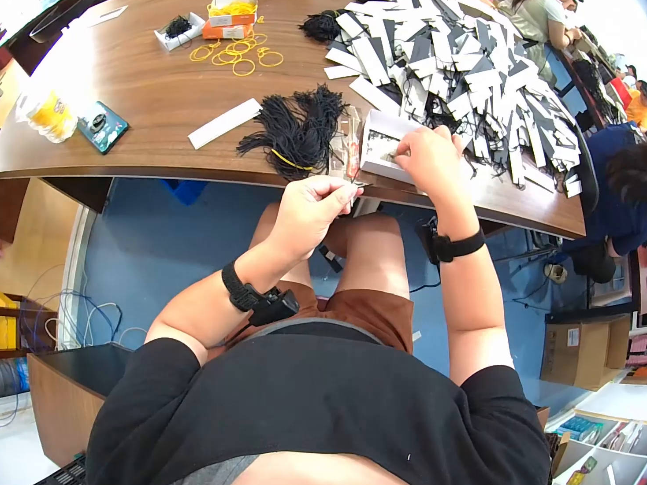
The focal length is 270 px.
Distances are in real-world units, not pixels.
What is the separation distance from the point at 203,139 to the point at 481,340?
1.663 ft

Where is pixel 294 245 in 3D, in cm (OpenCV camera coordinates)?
(-3.0, 0.3, 28.5)

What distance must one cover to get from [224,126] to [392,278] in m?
0.421

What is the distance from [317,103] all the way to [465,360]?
0.439 meters

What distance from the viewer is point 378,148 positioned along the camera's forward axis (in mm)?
412

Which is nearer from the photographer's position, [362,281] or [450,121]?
[450,121]

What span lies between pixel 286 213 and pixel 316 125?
0.588 feet

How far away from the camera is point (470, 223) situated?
0.315 metres

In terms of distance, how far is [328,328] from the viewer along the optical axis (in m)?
0.470

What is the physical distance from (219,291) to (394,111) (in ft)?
1.303

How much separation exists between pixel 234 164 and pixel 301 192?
0.152 metres

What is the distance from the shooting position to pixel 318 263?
1.111 metres

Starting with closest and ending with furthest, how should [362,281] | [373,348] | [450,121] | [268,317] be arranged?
[373,348], [268,317], [450,121], [362,281]

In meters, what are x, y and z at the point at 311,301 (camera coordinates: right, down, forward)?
(-0.024, 0.122, 0.554)

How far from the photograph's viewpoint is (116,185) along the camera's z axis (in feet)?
3.362

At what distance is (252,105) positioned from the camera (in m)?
0.398

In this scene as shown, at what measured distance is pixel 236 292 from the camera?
0.307m

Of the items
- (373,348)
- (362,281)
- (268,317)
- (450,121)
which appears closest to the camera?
(373,348)

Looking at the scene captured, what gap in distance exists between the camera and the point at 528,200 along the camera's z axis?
450 mm

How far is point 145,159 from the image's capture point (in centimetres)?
35.9

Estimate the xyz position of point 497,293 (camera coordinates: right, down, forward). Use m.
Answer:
(0.242, 0.071, 0.316)

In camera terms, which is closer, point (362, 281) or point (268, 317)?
point (268, 317)

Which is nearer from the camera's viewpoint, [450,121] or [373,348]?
[373,348]
